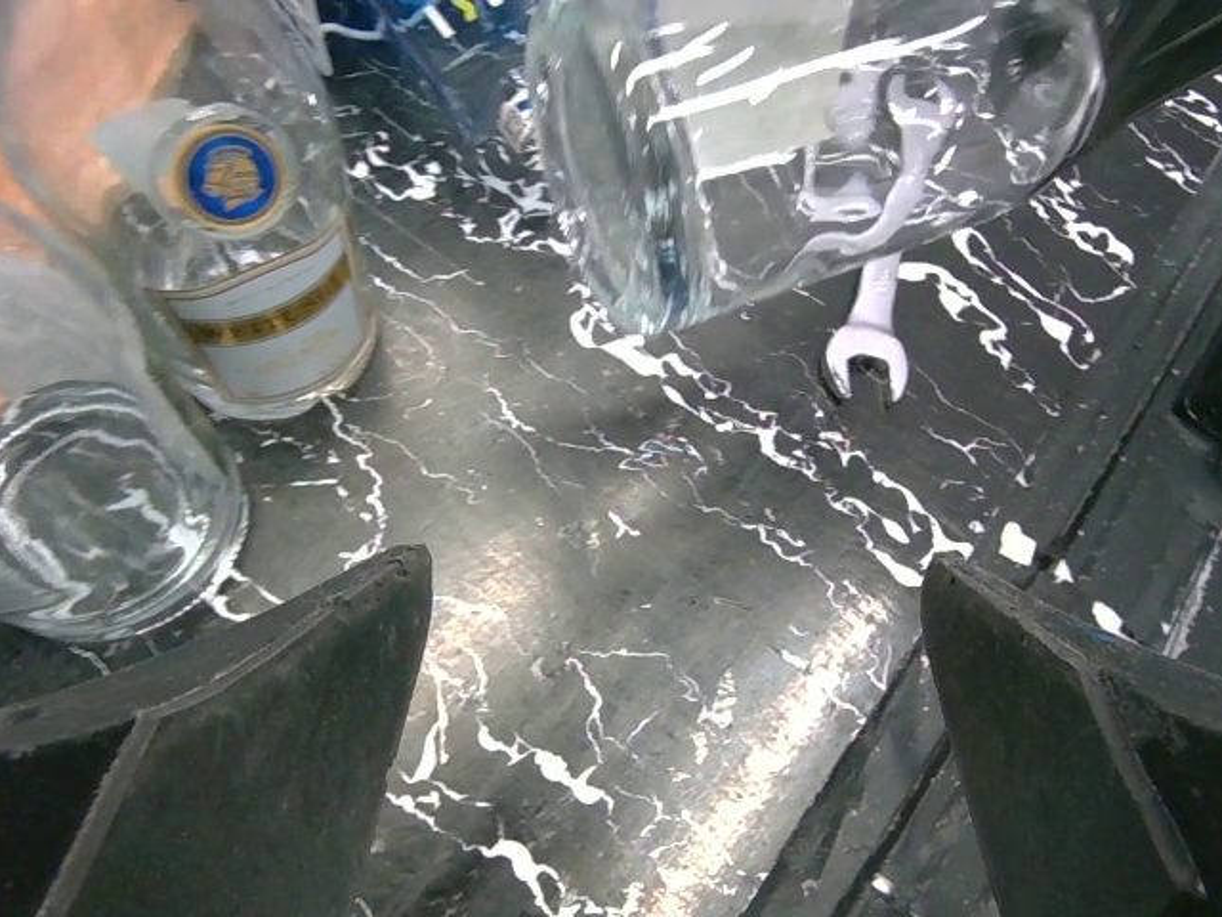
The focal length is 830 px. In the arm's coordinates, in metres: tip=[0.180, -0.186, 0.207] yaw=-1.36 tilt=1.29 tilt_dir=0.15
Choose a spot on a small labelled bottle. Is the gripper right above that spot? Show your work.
Small labelled bottle: pixel (157, 104)
Going straight down, the gripper lands at: (568, 703)
Offset right in the image ≈ -0.128 m
Offset up in the image ≈ 0.124 m
Image right, in the arm's axes = (cos(yaw), sin(yaw)) = (cos(-1.36), sin(-1.36)) = (0.209, -0.978)
Image up, in the arm's axes = (-sin(yaw), cos(yaw)) = (0.978, 0.209)
Move = offset right · image right + offset up · image up = -0.128 · (0.209, -0.978) + 0.124 · (0.978, 0.209) = (0.095, 0.151) m
Goal = tip + move = (0.180, -0.186) + (0.095, 0.151) = (0.275, -0.035) m
Distance to move = √(0.095² + 0.151²) = 0.178 m
Lined up (within 0.02 m)? 0.178 ≥ 0.02, so no
